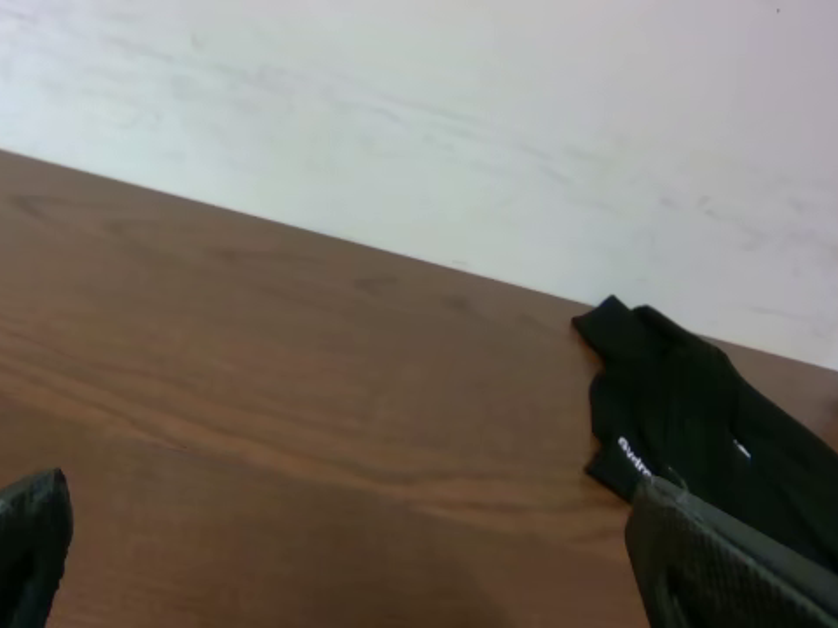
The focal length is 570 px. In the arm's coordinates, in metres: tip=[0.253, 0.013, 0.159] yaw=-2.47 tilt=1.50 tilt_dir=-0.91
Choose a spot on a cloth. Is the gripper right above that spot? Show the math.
Cloth: at (690, 428)
Going straight down, the gripper lands: below the picture
Gap right in the picture ≈ 0.291 m
Gap up in the picture ≈ 0.270 m
Picture right, in the arm's axes = (cos(yaw), sin(yaw)) = (cos(-2.47), sin(-2.47)) = (-0.783, -0.622)
Picture up, in the arm's axes = (-sin(yaw), cos(yaw)) = (0.622, -0.783)
Move = gap right × picture right + gap up × picture up = 0.291 × (-0.783, -0.622) + 0.270 × (0.622, -0.783) = (-0.060, -0.392) m
New position = tip + move = (0.253, 0.013) + (-0.060, -0.392) = (0.193, -0.379) m
Length of the move = √((-0.060)² + (-0.392)²) = 0.397 m
Lined up (within 0.02 m)? 0.397 ≥ 0.02, so no
